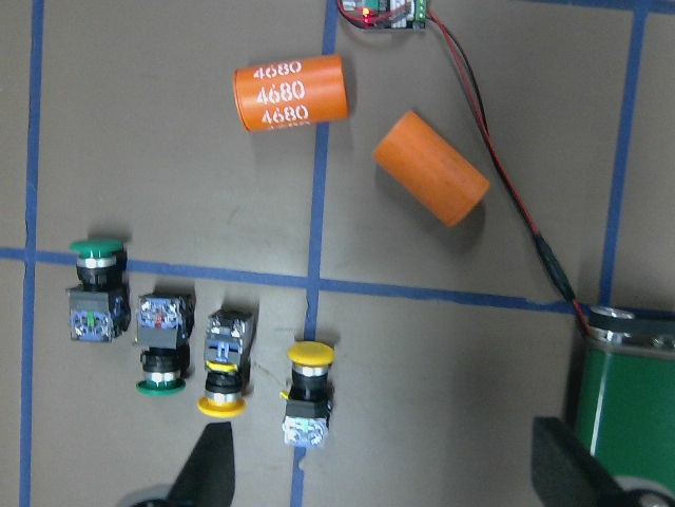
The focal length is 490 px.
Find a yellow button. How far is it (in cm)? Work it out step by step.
Location: (312, 354)
Endpoints: (288, 354), (333, 354)
Size in the image = 333 - 288 = 45 px
Actual size: about 3.6 cm
Depth = focal length * actual size / size in the image = 490 * 3.6 / 45 = 39.2 cm
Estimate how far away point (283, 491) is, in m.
0.424
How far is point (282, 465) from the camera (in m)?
0.422
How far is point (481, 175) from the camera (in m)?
0.360
